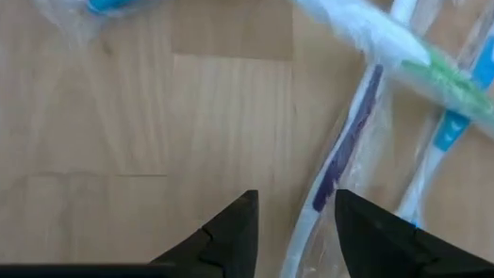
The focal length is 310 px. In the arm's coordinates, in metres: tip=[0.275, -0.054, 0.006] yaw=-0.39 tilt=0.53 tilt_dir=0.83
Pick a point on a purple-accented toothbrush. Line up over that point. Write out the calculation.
Purple-accented toothbrush: at (340, 168)
Spot straight below the gripper: (288, 200)
Error right in the picture ≈ 0.023 m
Error up in the picture ≈ 0.013 m
Picture right, in the arm's axes = (cos(yaw), sin(yaw)) = (cos(-0.39), sin(-0.39)) = (0.925, -0.380)
Picture up, in the arm's axes = (-sin(yaw), cos(yaw)) = (0.380, 0.925)
Move = error right · picture right + error up · picture up = 0.023 · (0.925, -0.380) + 0.013 · (0.380, 0.925) = (0.026, 0.003) m
New position = tip + move = (0.275, -0.054) + (0.026, 0.003) = (0.301, -0.051) m
Distance to move = √(0.026² + 0.003²) = 0.026 m
Lined up before moving (within 0.02 m)? 0.026 ≥ 0.02, so no
